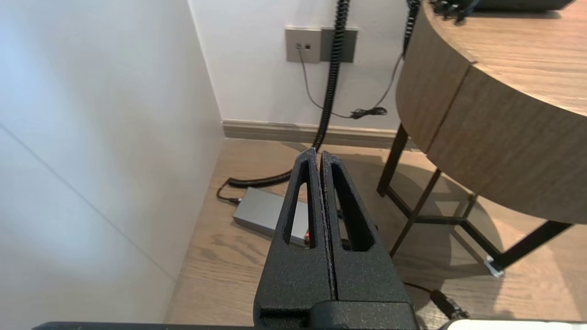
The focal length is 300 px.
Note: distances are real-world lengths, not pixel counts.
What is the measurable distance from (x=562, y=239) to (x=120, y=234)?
106.2cm

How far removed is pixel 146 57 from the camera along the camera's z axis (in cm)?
55.2

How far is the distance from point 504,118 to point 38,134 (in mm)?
538

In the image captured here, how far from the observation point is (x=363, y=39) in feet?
2.346

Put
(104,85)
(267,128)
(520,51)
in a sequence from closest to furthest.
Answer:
(520,51) → (104,85) → (267,128)

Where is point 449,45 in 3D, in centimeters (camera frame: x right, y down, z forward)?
(17.6, -14.0, 33.3)

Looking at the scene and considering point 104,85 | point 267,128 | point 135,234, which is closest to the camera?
point 104,85

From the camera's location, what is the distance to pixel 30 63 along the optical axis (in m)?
0.341

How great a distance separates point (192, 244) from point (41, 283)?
17.53 inches

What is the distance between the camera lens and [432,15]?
37.6 cm

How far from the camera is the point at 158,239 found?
0.655 metres

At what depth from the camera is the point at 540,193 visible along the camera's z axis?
13.46 inches

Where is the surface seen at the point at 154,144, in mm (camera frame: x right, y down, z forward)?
(-289, -49, 607)

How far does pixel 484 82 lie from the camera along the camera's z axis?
30.7cm

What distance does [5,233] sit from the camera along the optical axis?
329mm

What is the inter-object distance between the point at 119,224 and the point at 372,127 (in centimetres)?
74.3

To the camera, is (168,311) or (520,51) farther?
(168,311)

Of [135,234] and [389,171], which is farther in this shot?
[389,171]

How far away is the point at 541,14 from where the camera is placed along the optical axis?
38.0cm

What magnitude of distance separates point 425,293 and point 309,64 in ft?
2.127

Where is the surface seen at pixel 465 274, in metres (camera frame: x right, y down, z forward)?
(0.429, 0.267, 0.737)

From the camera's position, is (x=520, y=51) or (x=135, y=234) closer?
(x=520, y=51)

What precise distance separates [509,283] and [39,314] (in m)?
0.928
